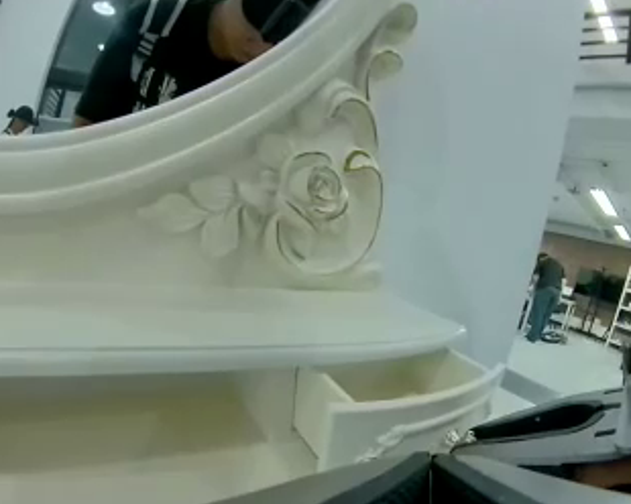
Query: Could you estimate how far the surface at <267, 454> is from the camera in cm? Number only.
Result: 19.8
Query: distance camera the surface at <247, 368>
Use cm. Number only.
Result: 15.6
Query: What's the distance to the surface at <188, 476> from the camera position in cm? Number only.
Result: 16.9
Query: From where this photo was taken, how far away is the surface at <414, 68> in cm? Number only.
Result: 34.2
Query: I'd like the distance from the camera to the surface at <550, 47>. Use cm. Number only.
Result: 49.8
Query: Relative to the surface at <536, 179>, how far back does the surface at <587, 131> sit in cm? Number only.
Result: 151.5
Query: Could you work out the distance between the surface at <536, 179> and the surface at <550, 47> in cm? Number only.
Result: 30.8
